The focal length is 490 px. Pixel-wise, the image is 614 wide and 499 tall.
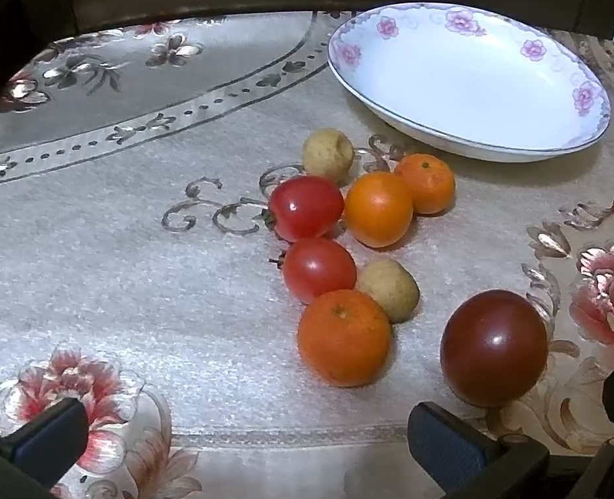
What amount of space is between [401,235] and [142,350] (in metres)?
0.125

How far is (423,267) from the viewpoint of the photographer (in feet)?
0.728

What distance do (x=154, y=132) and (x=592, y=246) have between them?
260 millimetres

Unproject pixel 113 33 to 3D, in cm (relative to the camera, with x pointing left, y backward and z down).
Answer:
(15.7, -36.4, -18.7)

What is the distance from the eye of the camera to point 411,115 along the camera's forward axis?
0.932 ft

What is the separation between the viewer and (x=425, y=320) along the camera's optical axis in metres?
0.203

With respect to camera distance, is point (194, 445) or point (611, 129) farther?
point (611, 129)

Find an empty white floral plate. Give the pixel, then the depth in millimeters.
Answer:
(566, 124), 276 millimeters

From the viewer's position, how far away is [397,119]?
0.239m

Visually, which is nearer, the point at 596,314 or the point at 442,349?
the point at 442,349

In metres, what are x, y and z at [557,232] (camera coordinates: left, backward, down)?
(-0.133, -0.236, -0.011)

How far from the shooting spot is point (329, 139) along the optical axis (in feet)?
0.801

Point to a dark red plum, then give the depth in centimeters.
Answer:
(494, 349), 15.9 centimeters

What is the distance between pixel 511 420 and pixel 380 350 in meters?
0.062

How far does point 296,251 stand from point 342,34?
182 millimetres

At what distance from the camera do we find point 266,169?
26.3cm

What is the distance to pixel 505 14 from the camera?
0.375 m

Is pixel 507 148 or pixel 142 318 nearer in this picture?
pixel 142 318

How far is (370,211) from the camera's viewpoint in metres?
0.213
